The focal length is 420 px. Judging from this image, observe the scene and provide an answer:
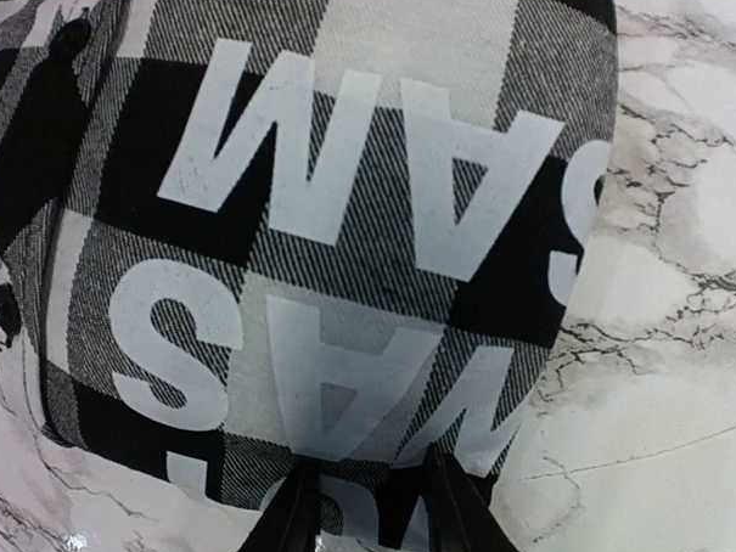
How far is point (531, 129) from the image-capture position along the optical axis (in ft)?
0.239

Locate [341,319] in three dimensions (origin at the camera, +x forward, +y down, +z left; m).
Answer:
(0.075, 0.008, 0.005)

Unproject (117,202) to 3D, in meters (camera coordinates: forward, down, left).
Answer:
(0.073, -0.015, 0.050)

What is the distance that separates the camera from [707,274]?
99 mm

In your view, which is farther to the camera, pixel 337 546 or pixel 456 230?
pixel 337 546

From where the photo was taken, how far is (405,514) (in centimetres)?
8.9

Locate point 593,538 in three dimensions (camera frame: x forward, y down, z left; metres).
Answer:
(0.098, 0.080, -0.069)

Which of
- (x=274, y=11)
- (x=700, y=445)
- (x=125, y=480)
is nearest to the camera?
(x=274, y=11)

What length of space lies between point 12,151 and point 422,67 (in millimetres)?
94

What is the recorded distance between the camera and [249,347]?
0.250 feet

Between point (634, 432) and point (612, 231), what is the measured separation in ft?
0.193

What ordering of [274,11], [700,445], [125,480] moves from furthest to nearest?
[125,480], [700,445], [274,11]

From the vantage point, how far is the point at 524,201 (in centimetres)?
7.4

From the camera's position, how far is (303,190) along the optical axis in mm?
73

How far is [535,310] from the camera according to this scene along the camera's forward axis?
3.05 inches

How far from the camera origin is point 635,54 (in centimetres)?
10.6

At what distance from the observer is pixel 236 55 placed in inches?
2.84

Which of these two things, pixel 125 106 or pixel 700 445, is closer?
pixel 125 106

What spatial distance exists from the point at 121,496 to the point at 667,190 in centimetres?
20.6

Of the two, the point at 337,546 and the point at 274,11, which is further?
the point at 337,546

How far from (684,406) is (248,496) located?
0.411 feet

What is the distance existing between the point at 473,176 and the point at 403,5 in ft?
0.125

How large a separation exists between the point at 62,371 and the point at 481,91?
0.106m
